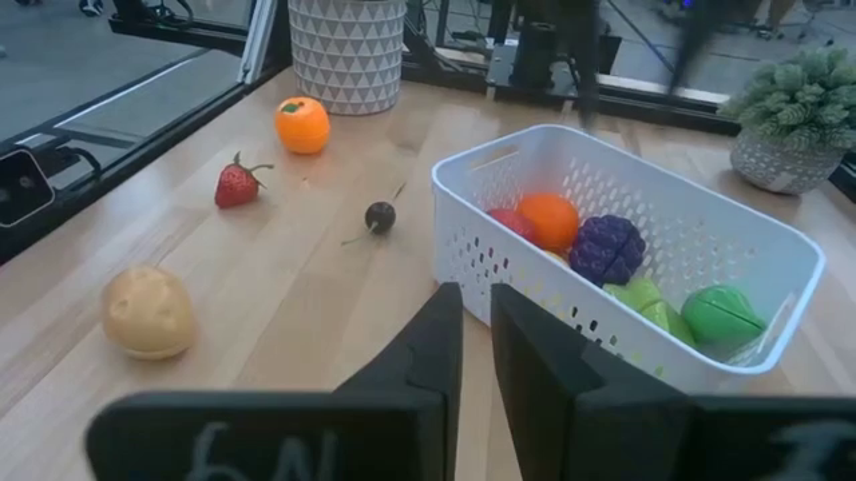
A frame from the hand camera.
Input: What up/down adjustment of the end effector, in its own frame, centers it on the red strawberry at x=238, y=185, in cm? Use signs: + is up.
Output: -2.7
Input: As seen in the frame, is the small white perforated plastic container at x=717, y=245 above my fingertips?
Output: yes
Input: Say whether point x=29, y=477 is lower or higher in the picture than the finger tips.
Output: lower
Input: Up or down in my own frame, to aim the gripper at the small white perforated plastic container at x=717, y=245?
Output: down
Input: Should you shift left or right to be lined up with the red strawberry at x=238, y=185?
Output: left
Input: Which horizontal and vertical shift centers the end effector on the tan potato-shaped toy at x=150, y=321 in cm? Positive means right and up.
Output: -15.6, -6.5
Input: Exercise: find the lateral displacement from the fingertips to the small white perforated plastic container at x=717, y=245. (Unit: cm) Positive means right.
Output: 18.4
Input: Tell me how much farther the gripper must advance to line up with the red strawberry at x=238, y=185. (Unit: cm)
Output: 24.4
